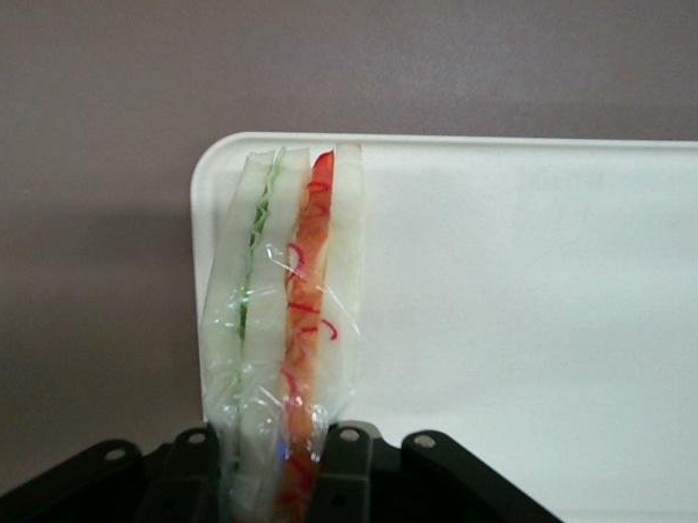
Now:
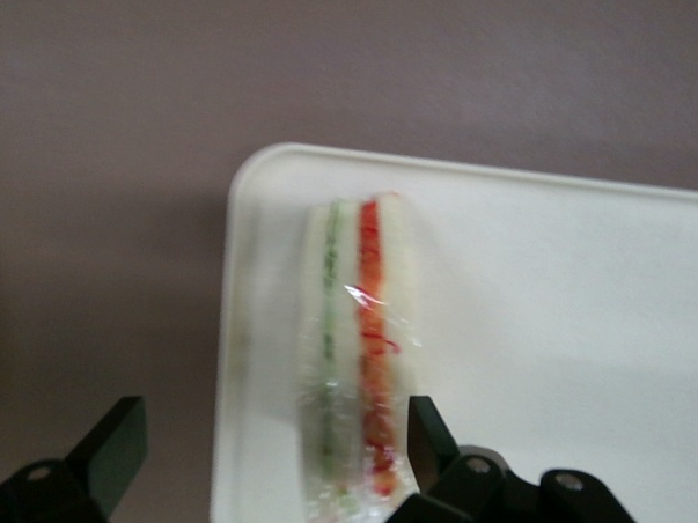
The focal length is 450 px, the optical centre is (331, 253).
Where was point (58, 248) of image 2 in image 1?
[19, 263]
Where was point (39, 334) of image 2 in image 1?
[10, 353]
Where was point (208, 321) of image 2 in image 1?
[183, 315]
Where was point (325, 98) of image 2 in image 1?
[270, 87]
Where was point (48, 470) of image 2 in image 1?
on the gripper
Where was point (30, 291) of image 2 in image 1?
out of view
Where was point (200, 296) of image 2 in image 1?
[172, 292]
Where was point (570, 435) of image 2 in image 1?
[530, 372]
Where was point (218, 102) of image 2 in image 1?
[165, 100]
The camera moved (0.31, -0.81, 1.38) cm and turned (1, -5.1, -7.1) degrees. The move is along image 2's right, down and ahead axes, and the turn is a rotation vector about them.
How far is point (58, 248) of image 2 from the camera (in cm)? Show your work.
Match in image 1: (19, 263)
Lens distortion: small
With the camera's turn undone = (19, 263) rotated by (-1, 5.1, 7.1) degrees = (76, 236)
Disparity in x = 76 - 58 = 18 px
Pixels from centre = 76 - 331 = -255 px
Depth = (focal length · move right - pixels from centre · move ahead) / disparity = (450 · 0.31 - (-255) · 1.38) / 18 = (139.5 - (-351.9)) / 18 = 491.4 / 18 = 27.3 cm
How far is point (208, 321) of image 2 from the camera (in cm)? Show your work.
Match in image 1: (183, 315)
Lens distortion: small
With the camera's turn undone = (183, 315) rotated by (-1, 5.1, 7.1) degrees = (219, 305)
Disparity in y = 305 - 321 = -16 px
Pixels from centre = 305 - 253 = 52 px
Depth = (focal length · move down - pixels from centre · move ahead) / disparity = (450 · (-0.81) - 52 · 1.38) / (-16) = (-364.5 - 71.76) / (-16) = -436.26 / (-16) = 27.3 cm
